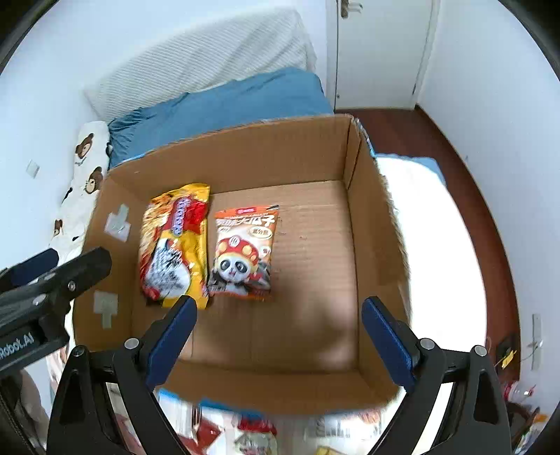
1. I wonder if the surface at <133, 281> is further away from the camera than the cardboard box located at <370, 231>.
yes
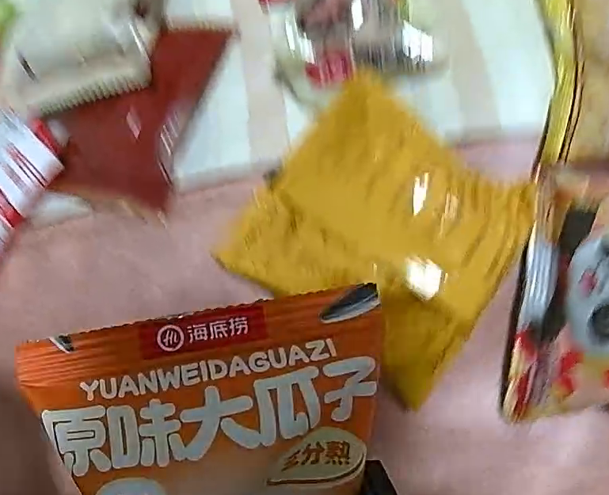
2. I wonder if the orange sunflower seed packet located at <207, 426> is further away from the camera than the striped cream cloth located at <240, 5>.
no
